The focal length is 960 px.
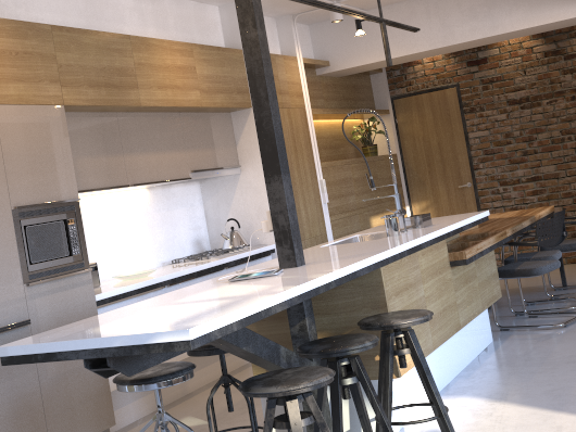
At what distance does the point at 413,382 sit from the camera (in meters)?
5.25

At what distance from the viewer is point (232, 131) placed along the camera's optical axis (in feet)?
25.8

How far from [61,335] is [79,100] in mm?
2525

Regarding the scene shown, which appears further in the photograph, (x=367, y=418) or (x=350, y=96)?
(x=350, y=96)

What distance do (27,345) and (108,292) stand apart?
7.63 ft

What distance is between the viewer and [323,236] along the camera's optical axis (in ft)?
28.8

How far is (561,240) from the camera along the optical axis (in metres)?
7.31

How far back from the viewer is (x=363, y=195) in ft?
32.4

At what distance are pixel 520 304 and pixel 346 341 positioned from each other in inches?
183

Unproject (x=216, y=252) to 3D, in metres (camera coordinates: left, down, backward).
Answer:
(0.55, 0.28, -7.44)

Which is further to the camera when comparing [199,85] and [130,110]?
[199,85]

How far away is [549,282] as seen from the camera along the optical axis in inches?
348

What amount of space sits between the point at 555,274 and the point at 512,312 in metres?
2.32

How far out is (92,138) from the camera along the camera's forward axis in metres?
6.08

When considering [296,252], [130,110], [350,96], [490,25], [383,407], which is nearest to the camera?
[383,407]

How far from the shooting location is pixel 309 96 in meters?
9.35

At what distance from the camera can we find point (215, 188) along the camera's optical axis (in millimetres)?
8005

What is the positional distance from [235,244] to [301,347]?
3.62m

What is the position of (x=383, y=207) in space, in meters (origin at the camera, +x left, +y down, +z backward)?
(-1.00, -0.09, -10.36)

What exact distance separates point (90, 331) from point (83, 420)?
2.05 meters

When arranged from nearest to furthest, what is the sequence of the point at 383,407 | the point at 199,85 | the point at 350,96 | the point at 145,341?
the point at 145,341
the point at 383,407
the point at 199,85
the point at 350,96

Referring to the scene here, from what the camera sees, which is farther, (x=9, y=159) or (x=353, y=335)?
(x=9, y=159)

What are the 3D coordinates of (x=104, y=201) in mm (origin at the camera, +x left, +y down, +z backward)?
(1304, -104, -6789)
